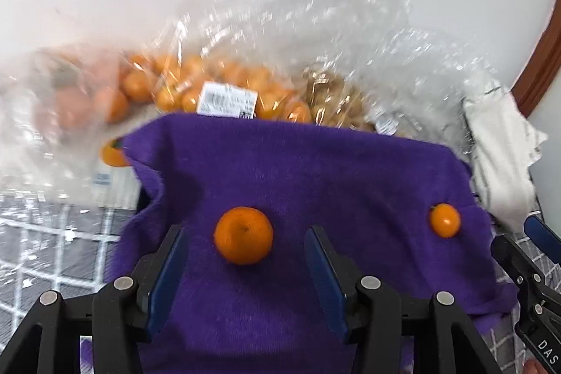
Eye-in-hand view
breadth of the large round orange at (242, 234):
4.1 centimetres
estimated 3D distance, the purple towel at (242, 329) to the large round orange at (242, 234):
6.9 centimetres
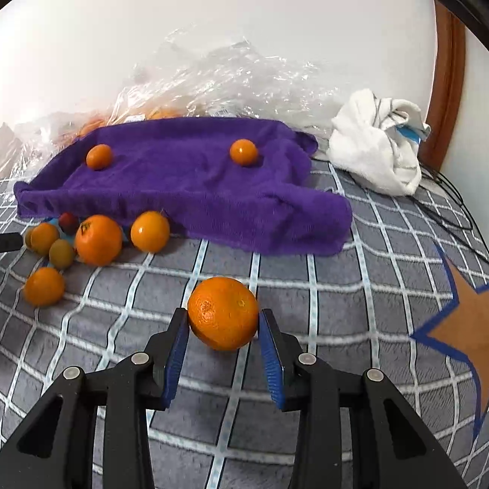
estimated 3D distance, the round orange at (98, 238) to the large orange at (222, 308):
11.7 centimetres
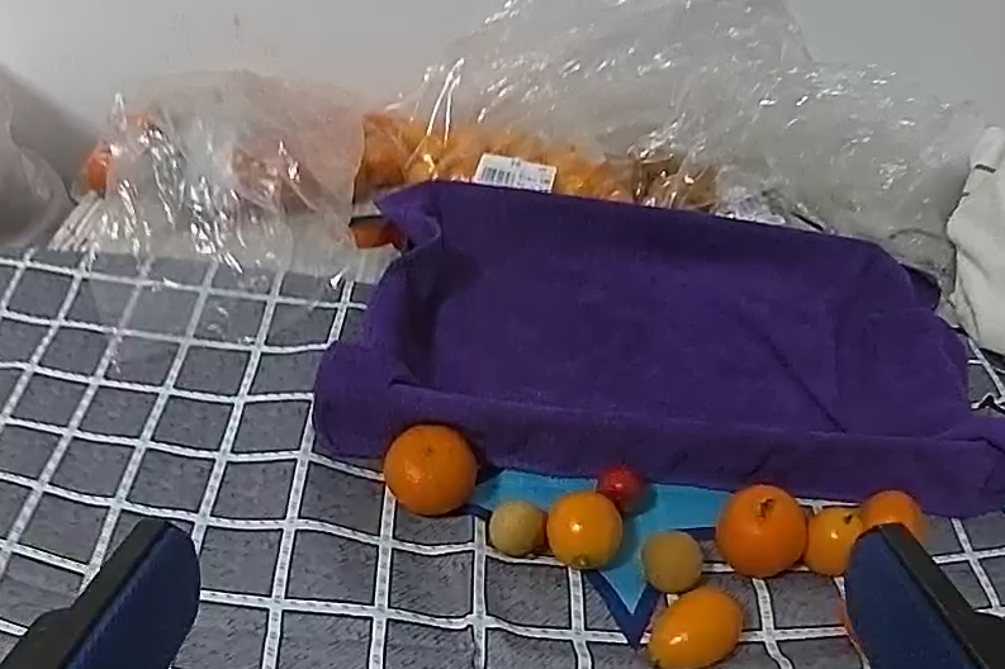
estimated 3D distance, the large round orange at (426, 469) to the purple towel at (582, 332):
15.2 centimetres
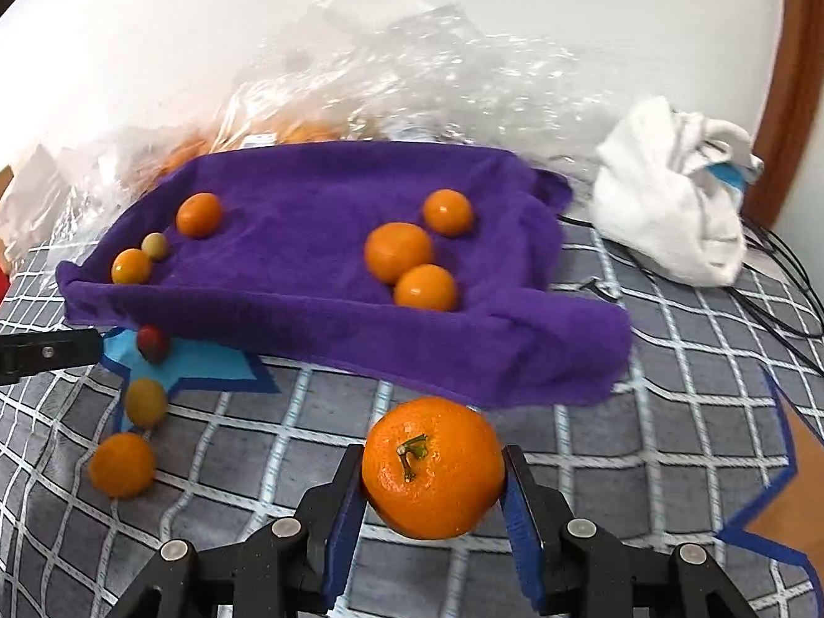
estimated 3D distance, the purple towel at (283, 281) to the orange at (431, 466):
18.1 centimetres
